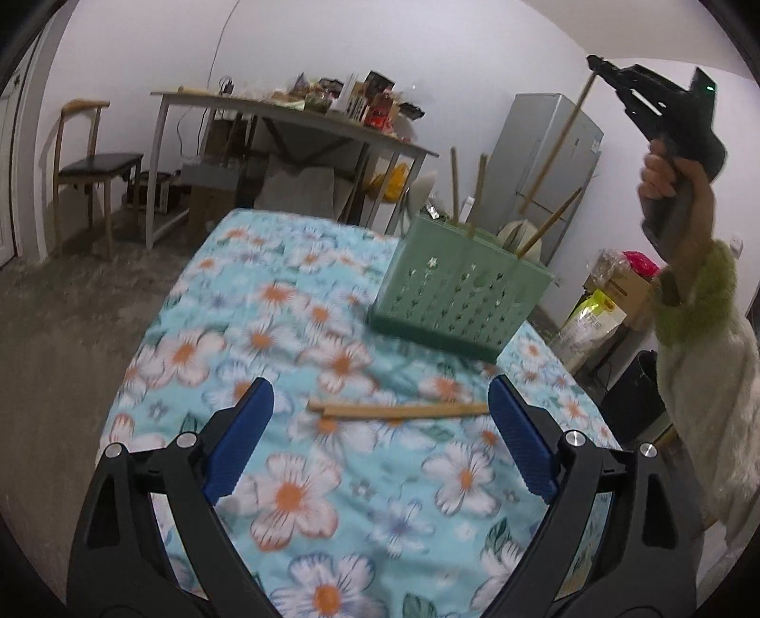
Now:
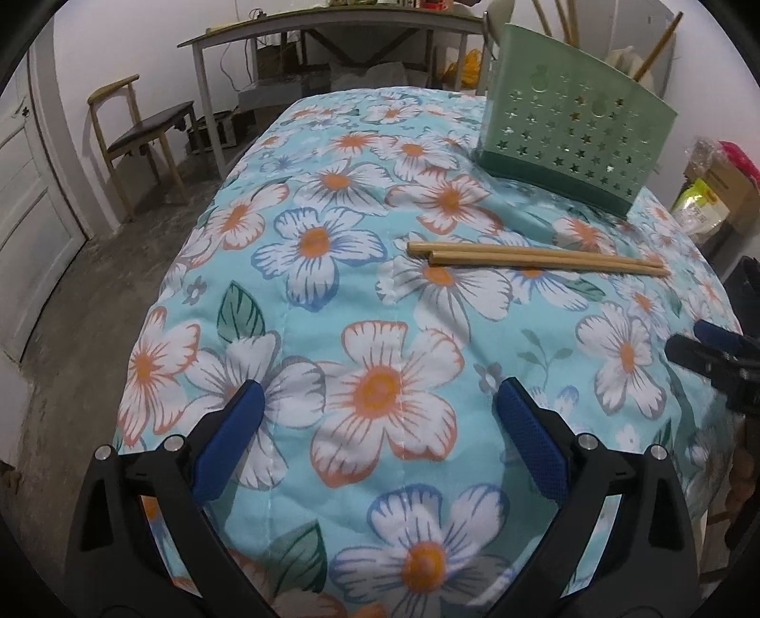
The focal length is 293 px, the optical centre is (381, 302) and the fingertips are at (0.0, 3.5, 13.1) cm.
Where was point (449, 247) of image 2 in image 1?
[336, 406]
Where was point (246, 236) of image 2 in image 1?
[195, 376]
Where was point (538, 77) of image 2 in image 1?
[431, 260]
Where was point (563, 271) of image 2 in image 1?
[421, 419]
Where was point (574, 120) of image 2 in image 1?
[456, 293]
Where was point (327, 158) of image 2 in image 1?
[254, 309]
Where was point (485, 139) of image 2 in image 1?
[379, 305]
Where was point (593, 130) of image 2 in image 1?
[472, 299]
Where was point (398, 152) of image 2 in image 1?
[309, 316]
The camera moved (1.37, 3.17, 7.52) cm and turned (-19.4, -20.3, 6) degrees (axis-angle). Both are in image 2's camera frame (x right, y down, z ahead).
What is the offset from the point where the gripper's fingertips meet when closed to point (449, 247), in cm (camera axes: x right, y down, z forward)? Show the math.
In image 1: (336, 406)
Lens distortion: too large to triangulate
Depth ≈ 14.8 cm
Right of the camera = (x - centre x) * depth / focal length = (449 - 381) * 14.8 / 293 = 3.4 cm
Down from the camera = (y - centre y) * depth / focal length = (247 - 302) * 14.8 / 293 = -2.8 cm
Offset = (right, down, depth) - fingertips = (3.4, -2.8, 14.8) - (0.0, 3.5, 13.1) = (3.4, -6.3, 1.7) cm
Between the fingers? no
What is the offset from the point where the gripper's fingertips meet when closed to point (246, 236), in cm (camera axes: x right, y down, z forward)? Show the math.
In image 1: (195, 376)
Lens distortion: too large to triangulate
Depth ≈ 14.7 cm
Right of the camera ≈ -7.5 cm
Down from the camera ≈ -3.7 cm
Offset = (right, down, depth) - fingertips = (-7.5, -3.7, 14.7) - (0.0, 3.5, 13.1) = (-7.5, -7.2, 1.6) cm
Between the fingers? no
